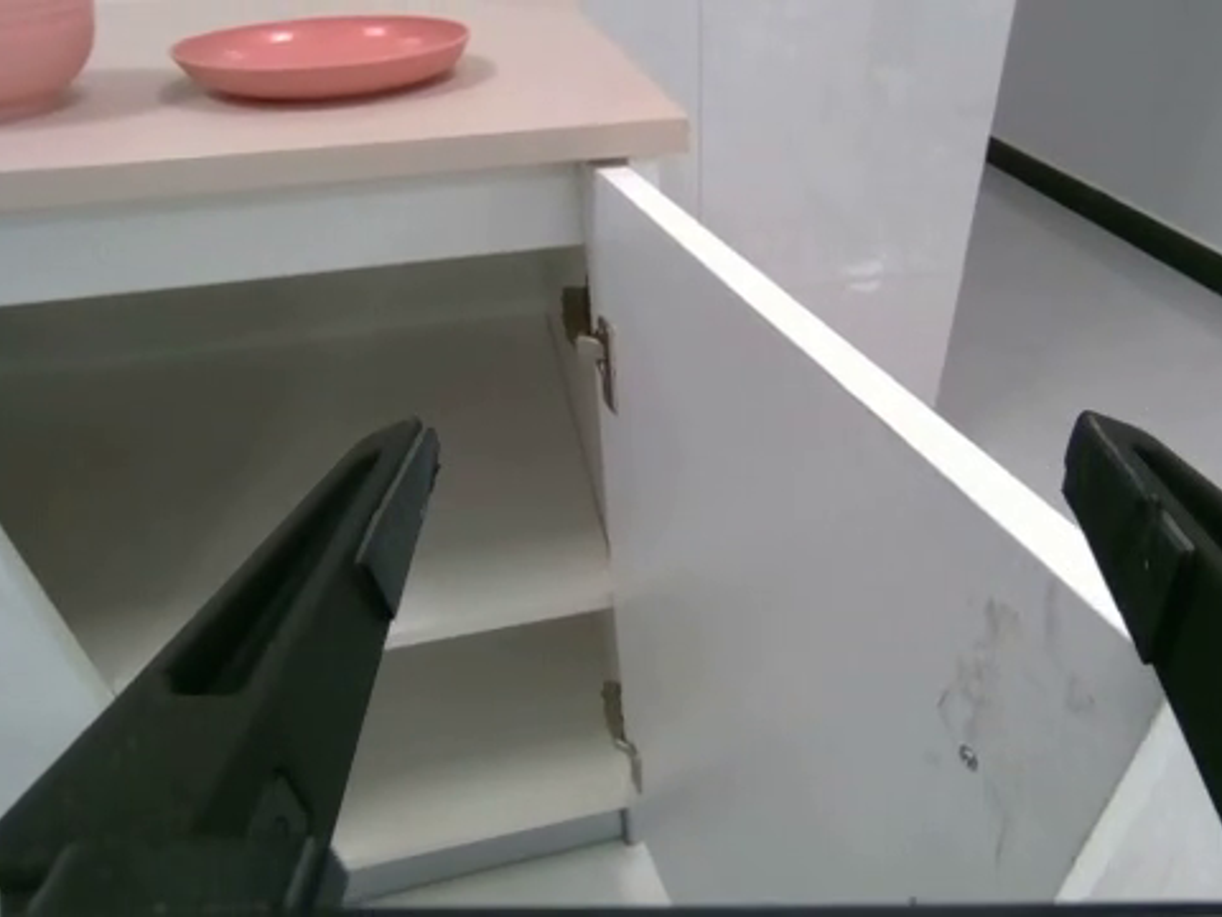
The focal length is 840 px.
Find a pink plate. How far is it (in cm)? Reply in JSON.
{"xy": [273, 47], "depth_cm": 52.9}
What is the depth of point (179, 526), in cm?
69.5
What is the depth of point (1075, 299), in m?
1.69
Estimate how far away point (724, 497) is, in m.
0.39
